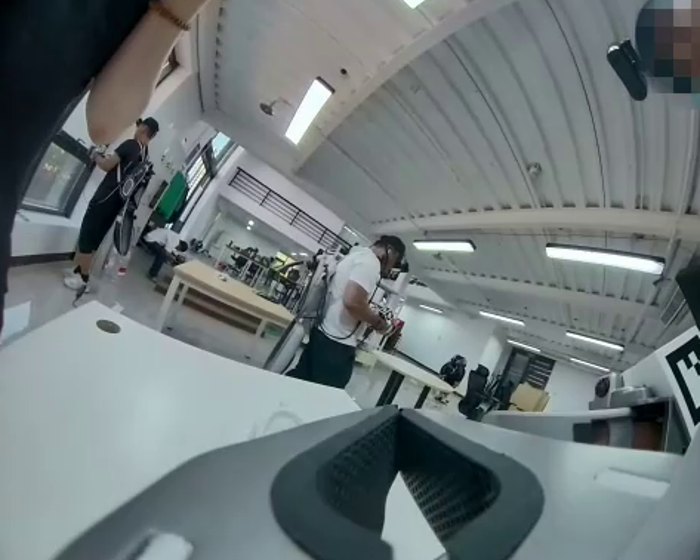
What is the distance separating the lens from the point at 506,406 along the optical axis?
2938 mm

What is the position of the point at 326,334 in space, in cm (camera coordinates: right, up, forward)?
(-13.8, -30.3, 124.8)

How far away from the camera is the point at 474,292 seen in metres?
4.29

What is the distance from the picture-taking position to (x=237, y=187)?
521.8 cm

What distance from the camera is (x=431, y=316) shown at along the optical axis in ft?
16.24

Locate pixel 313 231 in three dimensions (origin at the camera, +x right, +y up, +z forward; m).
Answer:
(-0.940, 1.209, 5.664)

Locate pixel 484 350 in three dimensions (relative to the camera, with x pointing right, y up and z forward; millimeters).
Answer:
(2849, -1502, 4054)

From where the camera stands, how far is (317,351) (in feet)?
4.16

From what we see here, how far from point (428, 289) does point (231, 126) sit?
4.96m

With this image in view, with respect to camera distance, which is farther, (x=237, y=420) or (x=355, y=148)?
(x=355, y=148)

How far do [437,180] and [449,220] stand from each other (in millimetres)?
672

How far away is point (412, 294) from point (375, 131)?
351.6cm

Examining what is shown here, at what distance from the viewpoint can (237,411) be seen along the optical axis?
401mm

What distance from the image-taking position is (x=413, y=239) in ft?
13.29

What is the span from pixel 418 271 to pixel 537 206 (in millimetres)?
2953

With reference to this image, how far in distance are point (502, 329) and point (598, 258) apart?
338.3 cm

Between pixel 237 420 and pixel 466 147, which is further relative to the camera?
pixel 466 147

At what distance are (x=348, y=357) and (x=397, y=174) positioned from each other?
252.3cm

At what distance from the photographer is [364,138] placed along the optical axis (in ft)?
8.18

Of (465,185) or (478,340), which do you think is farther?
(478,340)

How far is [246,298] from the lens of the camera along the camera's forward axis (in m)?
1.77

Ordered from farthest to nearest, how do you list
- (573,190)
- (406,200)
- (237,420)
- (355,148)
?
(406,200) → (355,148) → (573,190) → (237,420)

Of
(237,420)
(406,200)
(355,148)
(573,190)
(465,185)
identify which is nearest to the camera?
(237,420)
